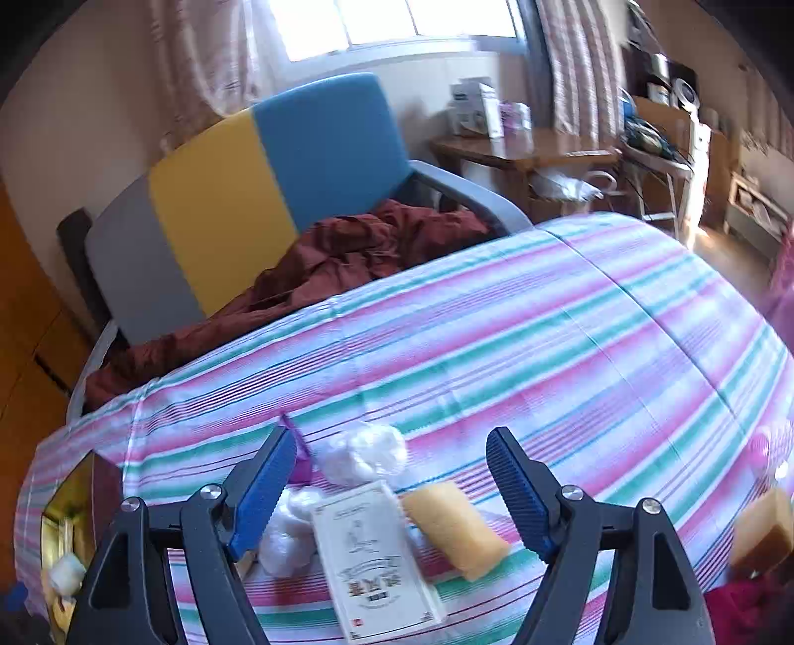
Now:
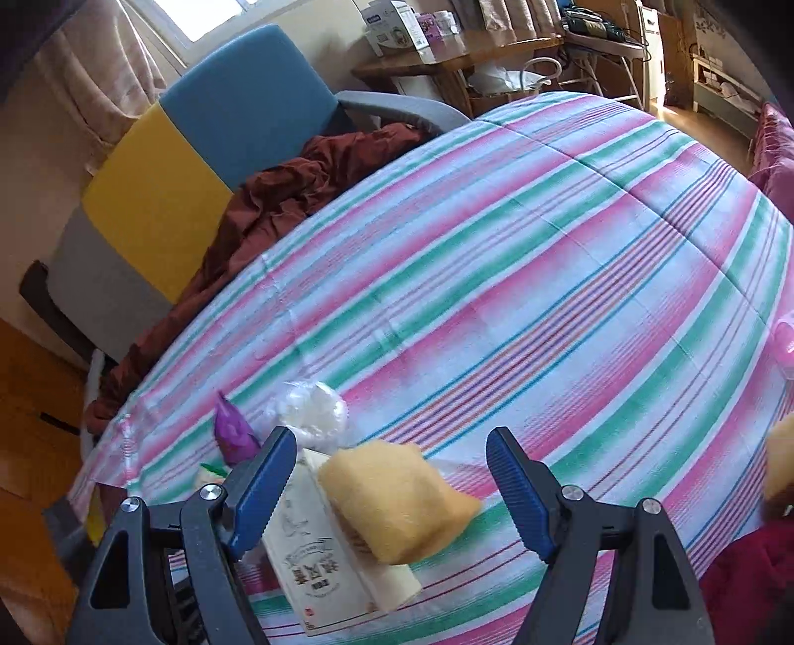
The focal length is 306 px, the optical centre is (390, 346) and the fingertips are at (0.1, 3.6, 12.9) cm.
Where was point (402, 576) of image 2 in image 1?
[437, 600]
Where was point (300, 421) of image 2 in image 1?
[368, 457]
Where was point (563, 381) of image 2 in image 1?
[583, 462]
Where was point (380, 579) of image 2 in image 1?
[433, 596]
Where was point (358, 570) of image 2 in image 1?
[420, 585]
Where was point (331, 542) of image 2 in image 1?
[399, 559]
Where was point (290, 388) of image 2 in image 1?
[362, 427]
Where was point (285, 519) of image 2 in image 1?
[350, 536]
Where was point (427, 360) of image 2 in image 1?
[480, 430]
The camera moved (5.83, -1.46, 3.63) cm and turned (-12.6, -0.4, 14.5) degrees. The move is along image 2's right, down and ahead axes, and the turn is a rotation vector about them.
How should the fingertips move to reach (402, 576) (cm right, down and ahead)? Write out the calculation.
Same point in image 1: (437, 600)
Lens distortion: too large to triangulate
Estimated depth ≈ 12.8 cm
Right of the camera ≈ 0.7 cm
Down from the camera ≈ 12.1 cm
Offset = (right, down, depth) − fingertips = (0.7, 12.1, 12.8) − (0.1, 3.6, 12.9) = (0.6, 8.5, -0.1) cm
Between the fingers? no
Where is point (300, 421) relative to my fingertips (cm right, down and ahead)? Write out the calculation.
Same point in image 1: (368, 457)
Lens distortion: small
With the camera's turn undone = (368, 457) rotated by (12.6, 0.4, -14.5) degrees = (390, 388)
Disparity in x = 390 − 300 = 90 px
Pixels from centre = 390 − 390 = 0 px
Depth = (focal length × move right − pixels from centre × move ahead) ÷ disparity = (306 × 5.83 − 0 × 3.63) ÷ 90 = (1783.98 − 0) ÷ 90 = 1783.98 ÷ 90 = 19.8 cm
Right of the camera ≈ -6.1 cm
Down from the camera ≈ 5.1 cm
Offset = (right, down, depth) − fingertips = (-6.1, 5.1, 19.8) − (0.1, 3.6, 12.9) = (-6.2, 1.5, 6.9) cm
Between the fingers? no
